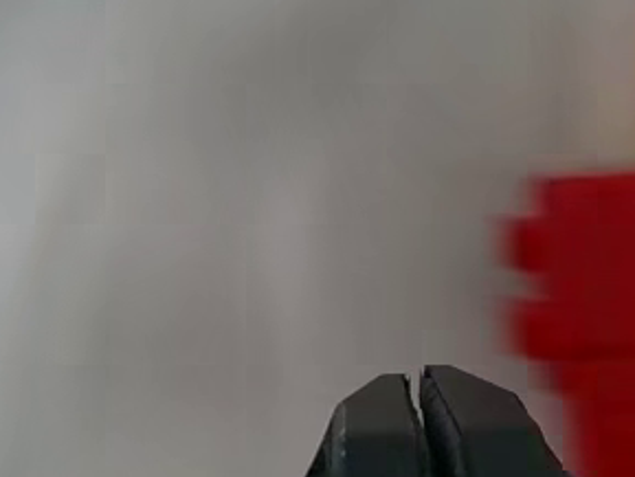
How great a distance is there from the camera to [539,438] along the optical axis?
7.3 centimetres

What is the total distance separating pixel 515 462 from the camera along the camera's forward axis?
0.228 ft

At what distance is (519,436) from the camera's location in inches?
2.86

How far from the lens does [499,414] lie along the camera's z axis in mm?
77
